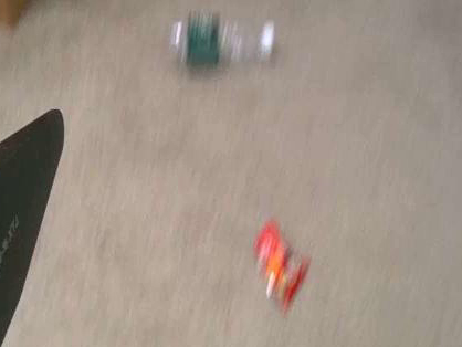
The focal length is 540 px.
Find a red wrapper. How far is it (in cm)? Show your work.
Position in the image: (280, 263)
Opposite edges: (254, 241), (298, 289)
Size in pixels = sqrt((298 - 254)^2 + (289 - 241)^2) = 65 px
Physical size: about 6.6 cm
Depth = focal length * physical size / size in pixels = 540 * 6.6 / 65 = 54.8 cm
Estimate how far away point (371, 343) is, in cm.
51.9
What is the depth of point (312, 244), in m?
0.605
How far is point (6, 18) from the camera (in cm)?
91.7
